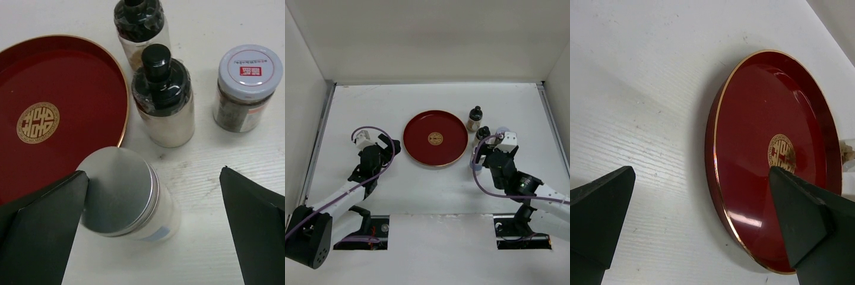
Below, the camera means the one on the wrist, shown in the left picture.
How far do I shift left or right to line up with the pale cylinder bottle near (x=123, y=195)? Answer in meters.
left 0.018 m

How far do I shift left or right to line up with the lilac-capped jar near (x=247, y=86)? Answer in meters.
right 0.089 m

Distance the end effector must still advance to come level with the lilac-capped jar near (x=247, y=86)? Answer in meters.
0.105 m

